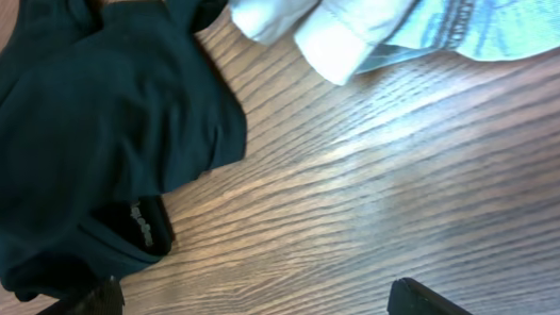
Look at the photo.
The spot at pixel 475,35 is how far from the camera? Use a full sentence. The z-distance from the camera to the spot at pixel 475,35 is 158 millimetres.
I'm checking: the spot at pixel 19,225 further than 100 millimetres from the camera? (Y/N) Y.
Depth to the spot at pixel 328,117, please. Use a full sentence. From the lens, the spot at pixel 328,117 is about 225 millimetres away.
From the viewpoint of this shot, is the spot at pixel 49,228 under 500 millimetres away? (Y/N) Y.
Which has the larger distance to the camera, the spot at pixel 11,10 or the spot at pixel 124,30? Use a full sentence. Comparing how far the spot at pixel 11,10 and the spot at pixel 124,30 are from the camera, the farther is the spot at pixel 11,10.
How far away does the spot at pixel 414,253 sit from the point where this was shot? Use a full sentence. From where the picture was taken, the spot at pixel 414,253 is about 210 millimetres away.
